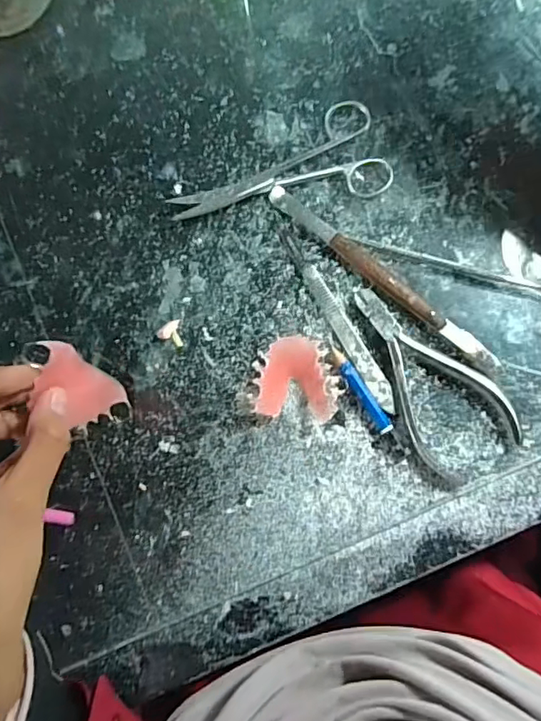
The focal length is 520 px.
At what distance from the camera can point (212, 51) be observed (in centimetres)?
35.1

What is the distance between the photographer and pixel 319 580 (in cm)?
30.0

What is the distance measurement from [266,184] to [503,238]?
148mm

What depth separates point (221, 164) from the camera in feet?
1.111

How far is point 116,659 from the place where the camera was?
0.988 ft

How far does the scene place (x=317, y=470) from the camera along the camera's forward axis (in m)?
0.305

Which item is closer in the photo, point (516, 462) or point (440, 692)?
point (440, 692)

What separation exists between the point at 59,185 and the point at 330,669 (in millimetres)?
334

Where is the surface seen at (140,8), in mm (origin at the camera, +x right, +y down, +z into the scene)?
(-90, -243, 361)

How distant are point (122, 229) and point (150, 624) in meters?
0.242

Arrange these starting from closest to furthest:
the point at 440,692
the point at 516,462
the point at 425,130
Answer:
the point at 440,692, the point at 516,462, the point at 425,130

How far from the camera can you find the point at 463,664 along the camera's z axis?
0.242m

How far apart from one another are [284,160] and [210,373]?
0.145 metres

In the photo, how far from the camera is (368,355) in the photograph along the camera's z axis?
310 millimetres

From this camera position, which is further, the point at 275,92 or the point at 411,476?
the point at 275,92

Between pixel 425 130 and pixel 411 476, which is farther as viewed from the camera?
pixel 425 130

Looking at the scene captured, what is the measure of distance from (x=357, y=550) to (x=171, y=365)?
0.155 m

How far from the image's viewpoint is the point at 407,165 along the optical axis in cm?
32.7

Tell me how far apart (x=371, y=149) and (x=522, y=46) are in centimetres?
11.8

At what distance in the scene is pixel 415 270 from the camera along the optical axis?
31.8 centimetres

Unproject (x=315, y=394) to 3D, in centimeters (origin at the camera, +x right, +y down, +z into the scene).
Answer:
(2.6, 2.0, 30.5)

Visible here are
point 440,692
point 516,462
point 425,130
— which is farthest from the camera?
point 425,130

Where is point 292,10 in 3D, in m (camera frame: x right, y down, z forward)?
(0.015, -0.235, 0.350)
